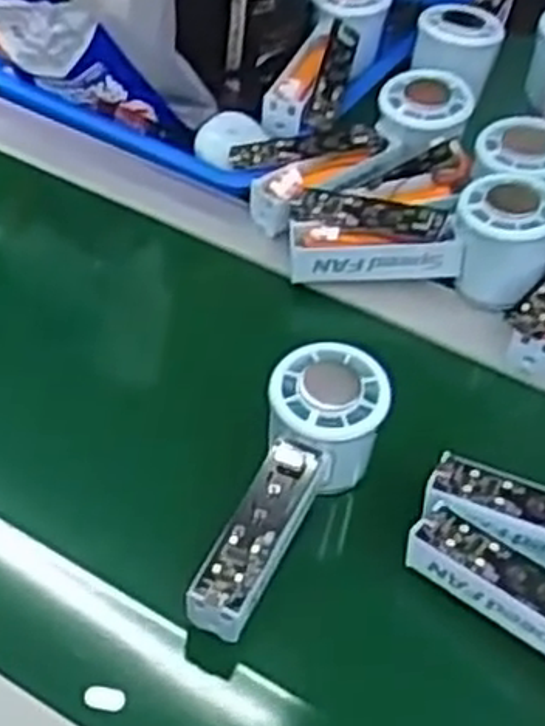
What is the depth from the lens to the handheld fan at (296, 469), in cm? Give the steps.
Edges: (347, 343), (227, 643)
True span across the line of sight ≈ 15.9 cm
Span in the image = sqrt((347 - 227)^2 + (643 - 343)^2) = 323 px
Focal length ≈ 1030 px
Distance = focal length * true span / span in the image = 1030 * 15.9 / 323 = 50.7 cm
